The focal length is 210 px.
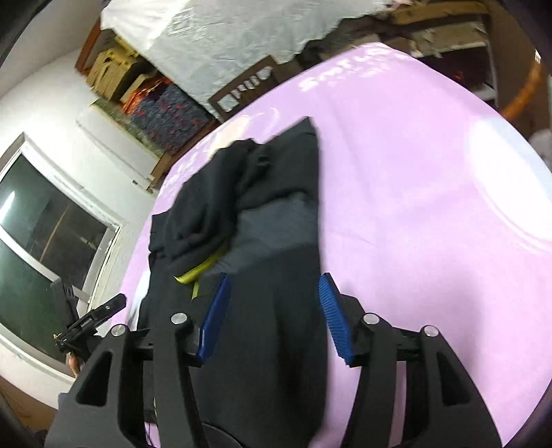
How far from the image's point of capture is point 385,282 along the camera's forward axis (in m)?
0.136

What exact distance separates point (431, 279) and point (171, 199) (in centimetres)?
63.4

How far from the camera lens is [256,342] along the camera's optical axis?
0.523 ft

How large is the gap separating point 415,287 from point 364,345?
0.086 metres

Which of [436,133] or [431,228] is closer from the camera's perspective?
[431,228]

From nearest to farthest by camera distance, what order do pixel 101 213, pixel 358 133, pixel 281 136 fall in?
pixel 358 133 < pixel 281 136 < pixel 101 213

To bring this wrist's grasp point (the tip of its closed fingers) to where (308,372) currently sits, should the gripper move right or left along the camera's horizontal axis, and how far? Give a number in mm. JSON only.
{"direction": "right", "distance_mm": 23}

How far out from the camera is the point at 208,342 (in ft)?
0.223

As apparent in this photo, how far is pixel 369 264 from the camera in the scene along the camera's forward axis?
0.501ft

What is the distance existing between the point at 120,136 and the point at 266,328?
1.692m

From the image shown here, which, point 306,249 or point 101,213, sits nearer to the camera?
point 306,249

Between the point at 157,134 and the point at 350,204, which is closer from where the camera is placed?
the point at 350,204

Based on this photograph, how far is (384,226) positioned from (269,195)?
13.5cm

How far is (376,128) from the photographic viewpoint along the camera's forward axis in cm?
22.4

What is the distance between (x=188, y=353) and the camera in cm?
6.0

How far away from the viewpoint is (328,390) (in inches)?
4.45

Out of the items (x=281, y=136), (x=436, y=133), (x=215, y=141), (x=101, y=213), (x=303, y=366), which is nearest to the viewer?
(x=303, y=366)

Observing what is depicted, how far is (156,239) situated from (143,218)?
3.754ft

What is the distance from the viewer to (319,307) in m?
0.146

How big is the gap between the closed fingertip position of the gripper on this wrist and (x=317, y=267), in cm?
5.2

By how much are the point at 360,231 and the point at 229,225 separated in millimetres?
153

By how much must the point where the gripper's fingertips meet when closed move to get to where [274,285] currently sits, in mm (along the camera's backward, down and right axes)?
(-48, 15, -1)

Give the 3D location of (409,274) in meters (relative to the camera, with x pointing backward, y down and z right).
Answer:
(-0.128, 0.036, 0.098)

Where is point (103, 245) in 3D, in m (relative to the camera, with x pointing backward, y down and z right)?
(-1.088, 0.132, -1.152)

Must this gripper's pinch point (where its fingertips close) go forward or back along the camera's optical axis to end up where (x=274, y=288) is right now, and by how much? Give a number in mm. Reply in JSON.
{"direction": "forward", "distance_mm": 46}

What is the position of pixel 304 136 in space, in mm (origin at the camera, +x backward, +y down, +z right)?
(-265, -120, 41)

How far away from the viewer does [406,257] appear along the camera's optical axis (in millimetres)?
136
